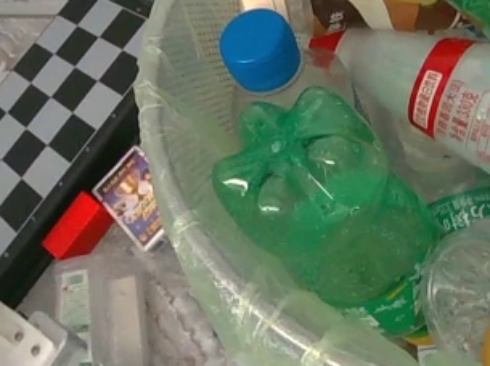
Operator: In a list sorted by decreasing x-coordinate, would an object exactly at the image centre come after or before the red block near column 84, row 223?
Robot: Before
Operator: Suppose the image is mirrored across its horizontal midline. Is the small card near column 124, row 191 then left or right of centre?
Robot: Left
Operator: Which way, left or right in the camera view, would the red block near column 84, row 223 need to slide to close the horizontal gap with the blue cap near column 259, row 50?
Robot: Right
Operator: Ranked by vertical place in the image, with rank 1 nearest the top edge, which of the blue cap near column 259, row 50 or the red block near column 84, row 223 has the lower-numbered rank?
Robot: The blue cap
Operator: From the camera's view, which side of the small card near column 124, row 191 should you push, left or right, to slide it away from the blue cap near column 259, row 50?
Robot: Right
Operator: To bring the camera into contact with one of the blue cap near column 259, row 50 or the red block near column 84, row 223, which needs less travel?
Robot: The blue cap
